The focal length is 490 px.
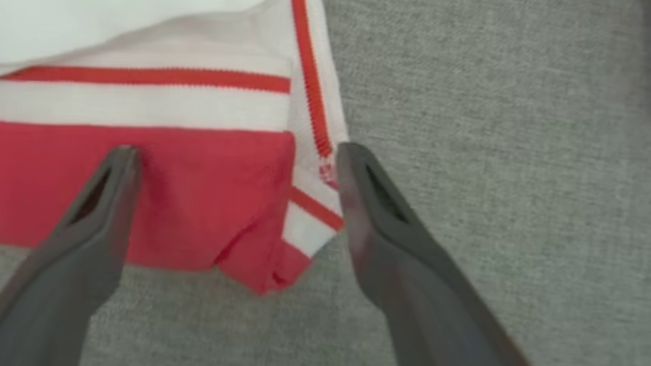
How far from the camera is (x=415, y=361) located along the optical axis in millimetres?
79

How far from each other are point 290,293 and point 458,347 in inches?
2.42

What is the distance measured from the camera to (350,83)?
0.128 m

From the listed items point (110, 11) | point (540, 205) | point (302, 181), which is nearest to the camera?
point (110, 11)

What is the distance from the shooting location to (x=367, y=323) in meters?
0.133

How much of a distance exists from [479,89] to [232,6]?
0.072 metres

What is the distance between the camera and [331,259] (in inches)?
5.12

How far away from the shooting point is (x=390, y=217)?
0.092 m

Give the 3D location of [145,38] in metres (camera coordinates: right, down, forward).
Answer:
(-0.038, -0.030, 0.098)

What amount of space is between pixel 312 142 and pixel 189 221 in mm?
35

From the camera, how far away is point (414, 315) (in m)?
0.078

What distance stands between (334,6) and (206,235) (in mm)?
67

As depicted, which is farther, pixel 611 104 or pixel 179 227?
pixel 611 104

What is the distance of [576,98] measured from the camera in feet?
0.468

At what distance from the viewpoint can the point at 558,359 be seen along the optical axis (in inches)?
5.73

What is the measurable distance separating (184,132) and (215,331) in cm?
5.2

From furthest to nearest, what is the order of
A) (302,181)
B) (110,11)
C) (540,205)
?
(540,205), (302,181), (110,11)

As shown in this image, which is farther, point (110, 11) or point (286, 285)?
point (286, 285)

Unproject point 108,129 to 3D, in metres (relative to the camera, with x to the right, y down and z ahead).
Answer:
(-0.047, -0.011, 0.102)

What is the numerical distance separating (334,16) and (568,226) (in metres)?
0.080

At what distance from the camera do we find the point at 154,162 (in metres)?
0.104

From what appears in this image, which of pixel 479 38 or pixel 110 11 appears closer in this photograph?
pixel 110 11

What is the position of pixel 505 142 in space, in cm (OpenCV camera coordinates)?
(4.5, -1.1, 13.8)
